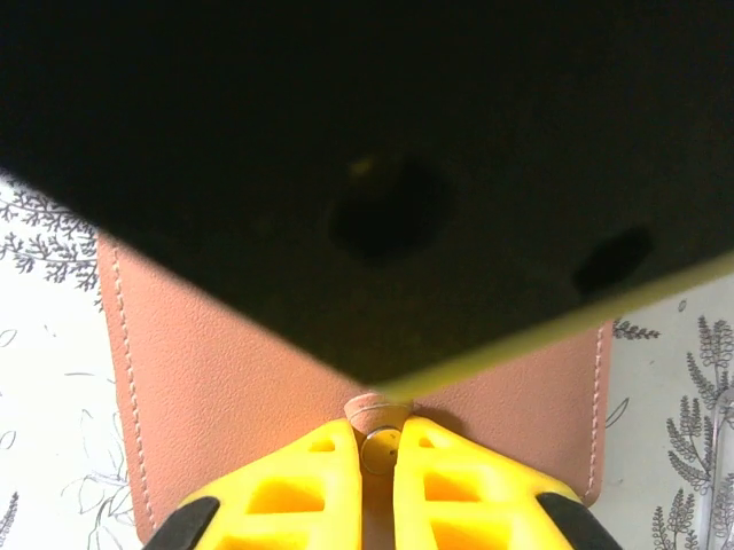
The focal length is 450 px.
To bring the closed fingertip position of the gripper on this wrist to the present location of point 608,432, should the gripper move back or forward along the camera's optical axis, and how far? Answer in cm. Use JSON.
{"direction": "forward", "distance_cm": 2.8}

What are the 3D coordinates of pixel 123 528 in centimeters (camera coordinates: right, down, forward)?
(-6.2, 6.4, 11.1)

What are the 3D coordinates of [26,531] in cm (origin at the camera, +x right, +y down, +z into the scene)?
(-8.4, 6.3, 10.8)

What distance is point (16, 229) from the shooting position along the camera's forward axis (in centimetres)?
10.2

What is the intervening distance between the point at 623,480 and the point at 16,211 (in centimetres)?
16.9

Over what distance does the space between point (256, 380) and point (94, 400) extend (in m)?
0.05

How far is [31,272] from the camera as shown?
4.06 inches

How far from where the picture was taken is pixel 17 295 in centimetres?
10.3

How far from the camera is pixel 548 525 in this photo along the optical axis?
5.6 centimetres

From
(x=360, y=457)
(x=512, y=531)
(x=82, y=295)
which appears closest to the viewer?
(x=512, y=531)

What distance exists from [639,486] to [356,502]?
101 millimetres

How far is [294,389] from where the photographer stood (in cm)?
9.2

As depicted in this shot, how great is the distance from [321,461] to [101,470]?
0.230 feet

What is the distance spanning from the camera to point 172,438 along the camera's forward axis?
0.09 meters

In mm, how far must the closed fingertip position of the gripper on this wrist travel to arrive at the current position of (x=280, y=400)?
22

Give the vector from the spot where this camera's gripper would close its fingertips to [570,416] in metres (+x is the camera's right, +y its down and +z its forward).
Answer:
(0.043, -0.005, 0.004)

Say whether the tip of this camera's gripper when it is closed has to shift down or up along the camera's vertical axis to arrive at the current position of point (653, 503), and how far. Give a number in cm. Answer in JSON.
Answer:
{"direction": "down", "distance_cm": 2.9}

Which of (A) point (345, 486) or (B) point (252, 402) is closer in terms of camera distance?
(A) point (345, 486)

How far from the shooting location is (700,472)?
0.409 feet

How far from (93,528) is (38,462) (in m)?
0.02

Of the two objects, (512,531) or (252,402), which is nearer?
(512,531)

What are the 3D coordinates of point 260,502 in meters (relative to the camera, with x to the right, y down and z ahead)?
(-0.017, 0.034, 0.067)

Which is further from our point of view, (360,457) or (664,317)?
(664,317)

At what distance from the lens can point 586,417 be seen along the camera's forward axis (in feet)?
0.32

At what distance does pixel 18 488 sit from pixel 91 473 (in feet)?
0.06

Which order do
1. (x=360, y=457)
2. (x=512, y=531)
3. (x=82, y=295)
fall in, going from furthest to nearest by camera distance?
(x=82, y=295), (x=360, y=457), (x=512, y=531)

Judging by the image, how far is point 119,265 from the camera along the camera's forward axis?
0.09m
